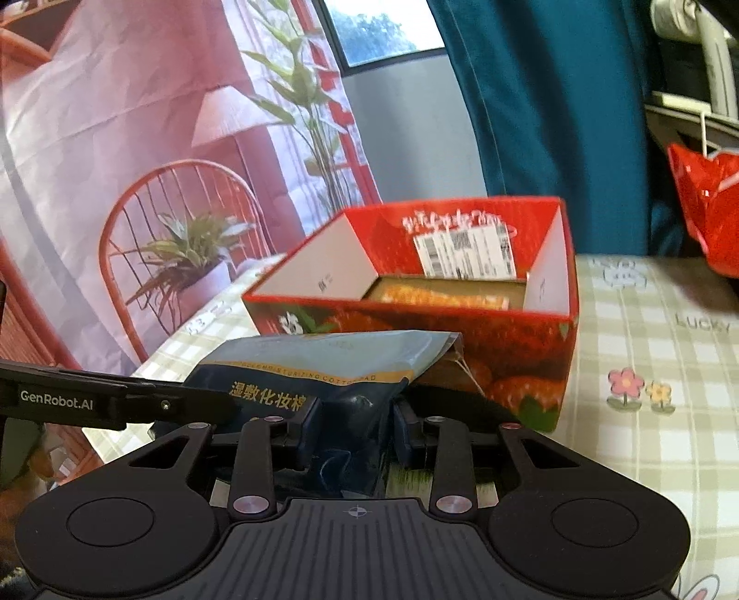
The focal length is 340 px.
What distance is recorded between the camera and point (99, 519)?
0.04 meters

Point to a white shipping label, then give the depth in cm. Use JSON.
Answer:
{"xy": [464, 252], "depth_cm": 43.0}

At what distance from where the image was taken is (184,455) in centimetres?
6.9

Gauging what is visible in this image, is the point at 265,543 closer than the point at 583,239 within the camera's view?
Yes

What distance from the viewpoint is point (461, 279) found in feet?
1.50

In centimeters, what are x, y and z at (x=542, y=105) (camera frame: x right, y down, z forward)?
(26.9, -30.9, 36.4)

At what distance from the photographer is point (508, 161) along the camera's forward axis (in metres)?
0.46

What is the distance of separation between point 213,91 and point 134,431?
0.71 metres

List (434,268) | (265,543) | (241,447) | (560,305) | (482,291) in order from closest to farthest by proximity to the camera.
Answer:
(265,543), (241,447), (560,305), (482,291), (434,268)

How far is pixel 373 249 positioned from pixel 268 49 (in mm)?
699

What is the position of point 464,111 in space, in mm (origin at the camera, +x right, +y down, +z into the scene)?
(642, -1218, 1651)

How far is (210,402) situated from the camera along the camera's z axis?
16.2cm

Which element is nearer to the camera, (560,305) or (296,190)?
(560,305)

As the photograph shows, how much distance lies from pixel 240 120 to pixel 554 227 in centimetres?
71.0

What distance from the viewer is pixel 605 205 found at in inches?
15.76

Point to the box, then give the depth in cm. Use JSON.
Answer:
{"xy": [531, 369], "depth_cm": 22.3}

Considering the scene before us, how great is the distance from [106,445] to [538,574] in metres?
0.57

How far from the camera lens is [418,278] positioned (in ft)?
1.60

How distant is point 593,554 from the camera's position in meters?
0.04
